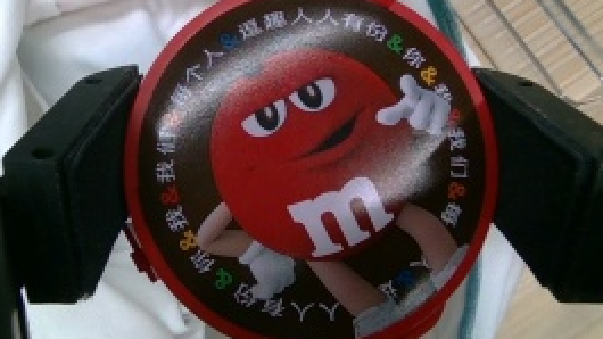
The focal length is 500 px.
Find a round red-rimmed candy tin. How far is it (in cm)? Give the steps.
Pixel: (312, 164)
Edge pixels: (126, 167), (494, 167)
Apparent size = 494 - 126 = 368 px
Real size ~ 6.2 cm
Depth = focal length * real size / apparent size = 500 * 6.2 / 368 = 8.4 cm
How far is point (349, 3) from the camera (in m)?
0.084
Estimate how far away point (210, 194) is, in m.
0.081
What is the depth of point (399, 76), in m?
0.084
